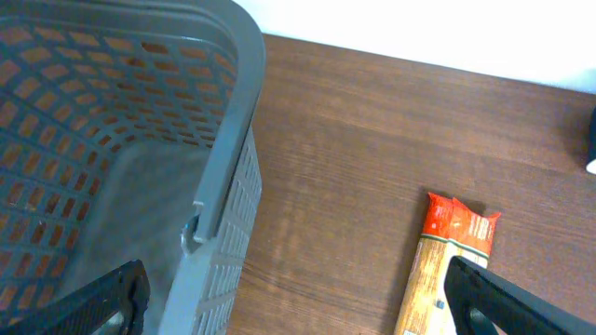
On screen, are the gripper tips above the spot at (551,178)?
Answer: No
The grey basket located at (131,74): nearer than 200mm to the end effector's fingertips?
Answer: No
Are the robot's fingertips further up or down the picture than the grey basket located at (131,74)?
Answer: Down
